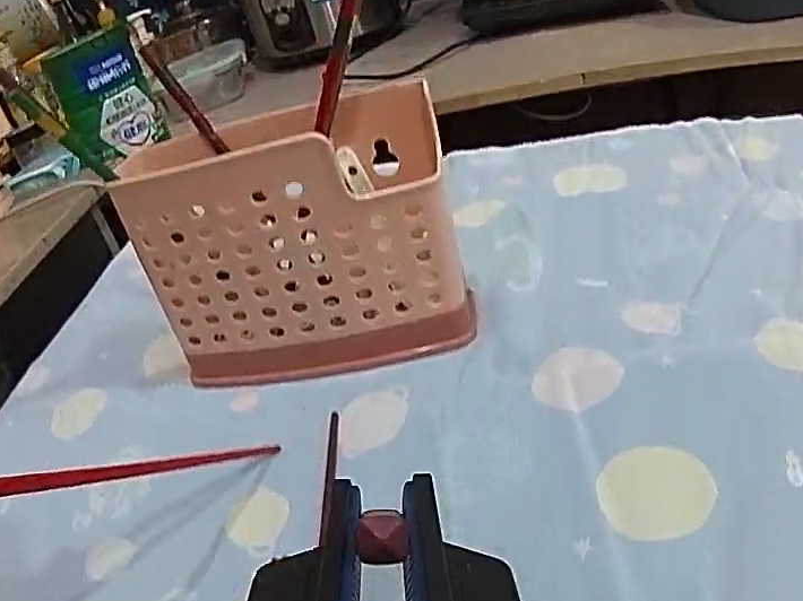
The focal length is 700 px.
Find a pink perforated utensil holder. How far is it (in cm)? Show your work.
Position in the image: (279, 276)
Opposite edges: (262, 115), (323, 374)
Apparent size = √((323 - 262)² + (374 - 115)²) = 266 px
Real size ≈ 15.8 cm
Distance = focal length · real size / apparent size = 700 · 15.8 / 266 = 41.6 cm
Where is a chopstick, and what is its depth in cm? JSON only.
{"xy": [324, 118], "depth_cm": 34.2}
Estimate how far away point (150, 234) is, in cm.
38.0
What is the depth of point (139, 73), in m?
0.85
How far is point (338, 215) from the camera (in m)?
0.36
